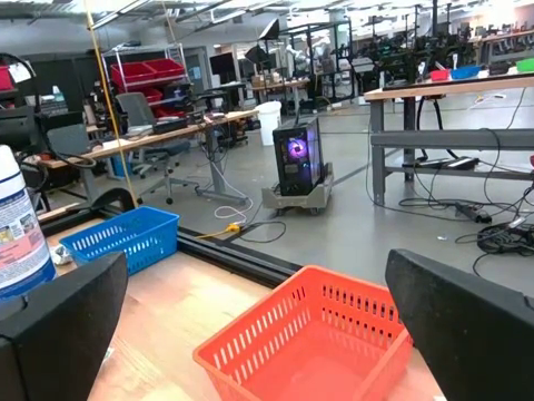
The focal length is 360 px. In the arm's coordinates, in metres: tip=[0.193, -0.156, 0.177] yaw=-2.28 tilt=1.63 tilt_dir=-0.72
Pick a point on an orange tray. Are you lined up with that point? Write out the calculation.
Orange tray: at (316, 345)
Spot straight below the gripper: below the picture
Error right in the picture ≈ 0.047 m
Error up in the picture ≈ 0.179 m
Picture right, in the arm's axes = (cos(yaw), sin(yaw)) = (cos(-2.28), sin(-2.28)) = (-0.651, -0.759)
Picture up, in the arm's axes = (-sin(yaw), cos(yaw)) = (0.759, -0.651)
Move = error right × picture right + error up × picture up = 0.047 × (-0.651, -0.759) + 0.179 × (0.759, -0.651) = (0.105, -0.152) m
New position = tip + move = (0.193, -0.156) + (0.105, -0.152) = (0.298, -0.308) m
Length of the move = √(0.105² + (-0.152)²) = 0.185 m
Lined up (within 0.02 m)? 0.185 ≥ 0.02, so no
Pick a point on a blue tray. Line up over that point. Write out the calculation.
Blue tray: at (144, 241)
Spot straight below the gripper: below the picture
Error right in the picture ≈ -0.144 m
Error up in the picture ≈ 0.377 m
Picture right, in the arm's axes = (cos(yaw), sin(yaw)) = (cos(-2.28), sin(-2.28)) = (-0.651, -0.759)
Picture up, in the arm's axes = (-sin(yaw), cos(yaw)) = (0.759, -0.651)
Move = error right × picture right + error up × picture up = -0.144 × (-0.651, -0.759) + 0.377 × (0.759, -0.651) = (0.380, -0.136) m
New position = tip + move = (0.193, -0.156) + (0.380, -0.136) = (0.573, -0.292) m
Length of the move = √(0.380² + (-0.136)²) = 0.404 m
Lined up before moving (within 0.02 m)? 0.404 ≥ 0.02, so no
